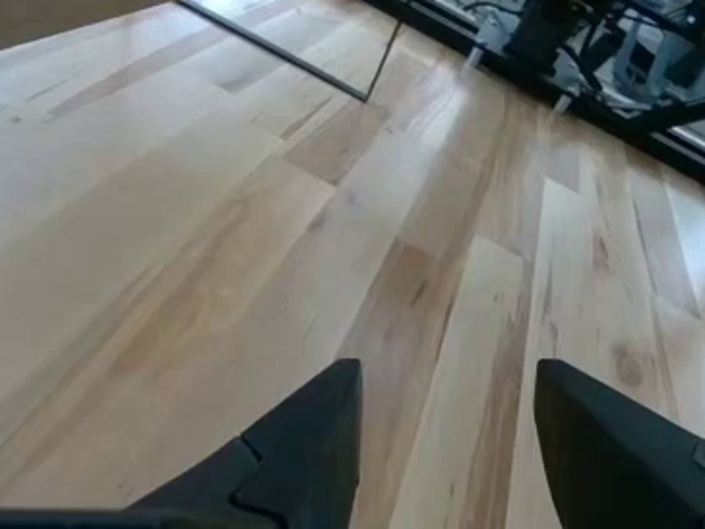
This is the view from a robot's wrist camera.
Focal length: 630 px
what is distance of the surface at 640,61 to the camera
297.4 centimeters
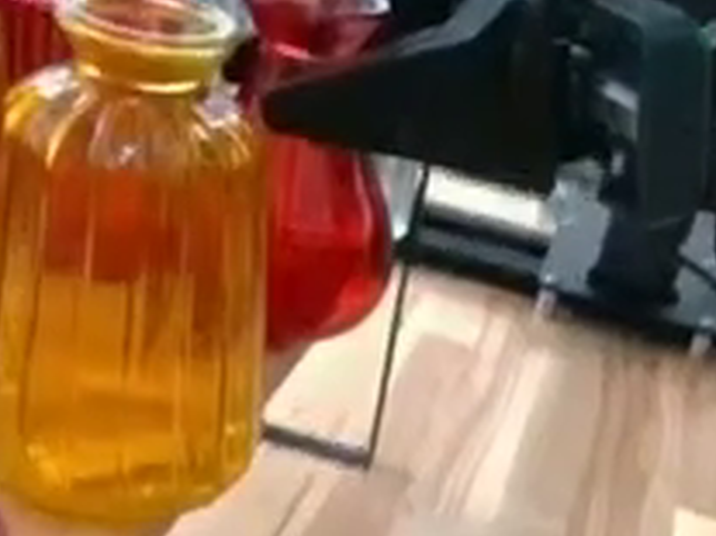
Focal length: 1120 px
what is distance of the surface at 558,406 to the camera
63.8 centimeters
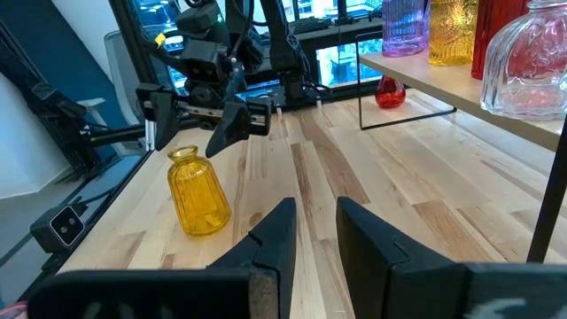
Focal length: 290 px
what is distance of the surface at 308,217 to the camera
37.3 centimeters
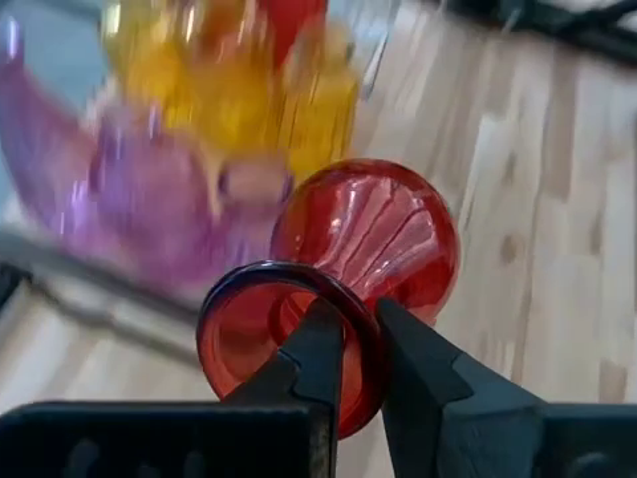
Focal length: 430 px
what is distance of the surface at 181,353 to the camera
41.3 centimeters
